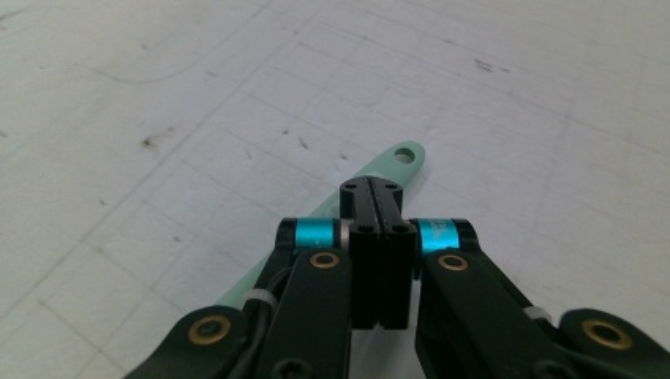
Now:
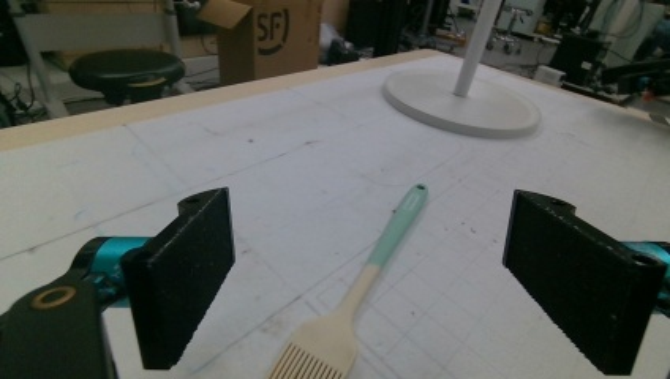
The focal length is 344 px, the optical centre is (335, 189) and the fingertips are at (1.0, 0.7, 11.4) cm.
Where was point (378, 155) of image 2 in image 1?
[142, 17]
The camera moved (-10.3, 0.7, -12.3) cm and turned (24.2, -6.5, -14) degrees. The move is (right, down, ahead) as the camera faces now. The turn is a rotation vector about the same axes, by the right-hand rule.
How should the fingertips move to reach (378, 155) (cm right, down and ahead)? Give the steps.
Match in image 1: (142, 17)
Lens distortion: small
Corrected for the turn = (142, 17) rotated by (-24.2, 6.5, 14) degrees = (233, 148)
Shift in x = 233 - 378 = -145 px
Pixels from centre = 233 - 335 = -102 px
Depth = (focal length × move right - pixels from centre × move ahead) / shift = (344 × (-10.3) - (-102) × (-12.3)) / (-145) = (-3543.2 - 1254.6) / (-145) = -4797.8 / (-145) = 33.1 cm
Right of the camera = (x - centre x) × depth / focal length = (378 - 335) × 33.1 / 344 = 4.1 cm
Down from the camera = (y - centre y) × depth / focal length = (155 - 189) × 33.1 / 344 = -3.3 cm
Offset = (right, down, depth) - fingertips = (4.1, -3.3, 33.1) - (1.0, 0.7, 11.4) = (3.1, -4.0, 21.7) cm
Between the fingers? no
